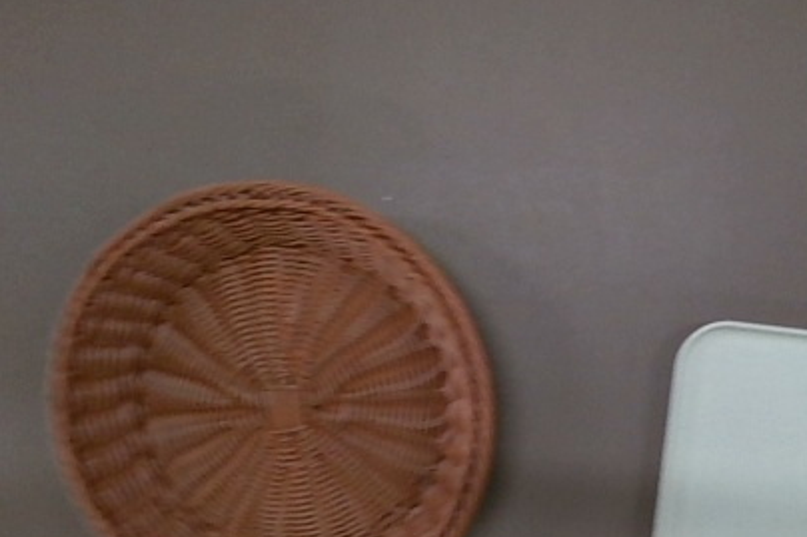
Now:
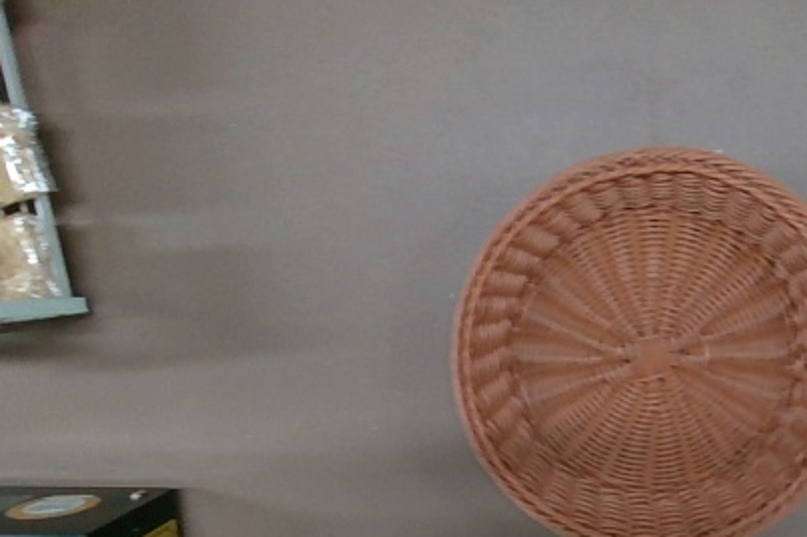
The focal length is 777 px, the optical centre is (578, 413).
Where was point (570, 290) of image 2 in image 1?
[209, 324]
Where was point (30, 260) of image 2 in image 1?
out of view
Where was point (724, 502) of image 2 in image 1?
out of view
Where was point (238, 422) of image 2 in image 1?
out of view
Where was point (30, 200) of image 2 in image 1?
out of view
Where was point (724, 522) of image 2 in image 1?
out of view
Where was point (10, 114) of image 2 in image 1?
out of view
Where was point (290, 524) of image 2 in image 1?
out of view
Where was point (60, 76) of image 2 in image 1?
out of view
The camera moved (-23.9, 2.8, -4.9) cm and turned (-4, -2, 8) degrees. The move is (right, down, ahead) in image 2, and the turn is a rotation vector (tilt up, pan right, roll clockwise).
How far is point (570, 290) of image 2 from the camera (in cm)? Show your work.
Match in image 1: (209, 324)
Lens distortion: small
With the camera's turn undone = (209, 324) rotated by (4, 2, -8) degrees = (226, 321)
Shift in x = 226 - 570 = -344 px
Pixels from centre = 226 - 578 = -352 px
Depth = (focal length * move right - pixels from centre * move ahead) / shift = (777 * (-23.9) - (-352) * (-4.9)) / (-344) = (-18570.3 - 1724.8) / (-344) = -20295.1 / (-344) = 59.0 cm
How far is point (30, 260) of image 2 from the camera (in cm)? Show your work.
Match in image 1: out of view, so can't triangulate
Depth ~ 57.7 cm
